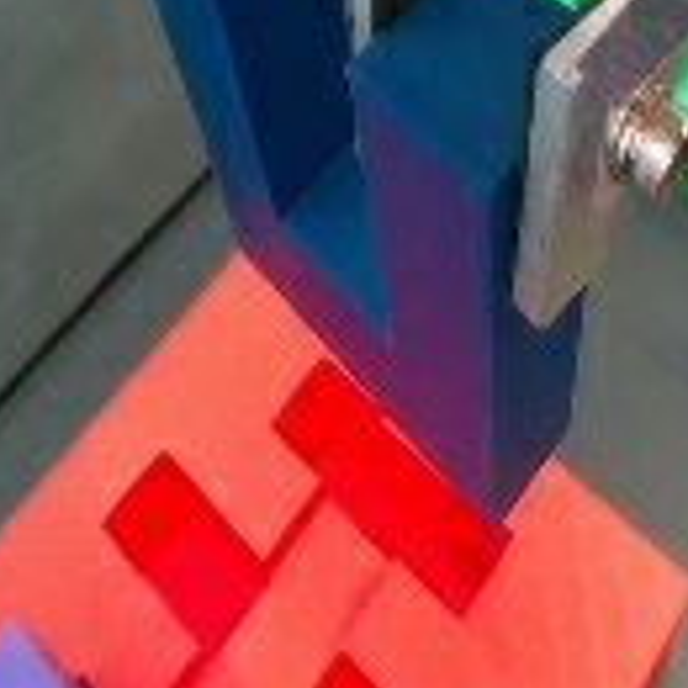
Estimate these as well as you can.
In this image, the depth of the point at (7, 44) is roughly 446 millimeters.
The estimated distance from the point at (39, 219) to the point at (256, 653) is 228 millimeters.
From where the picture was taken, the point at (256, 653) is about 323 millimeters away.
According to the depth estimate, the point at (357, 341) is 218 millimeters from the camera.
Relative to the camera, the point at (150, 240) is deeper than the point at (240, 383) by 118 millimeters.
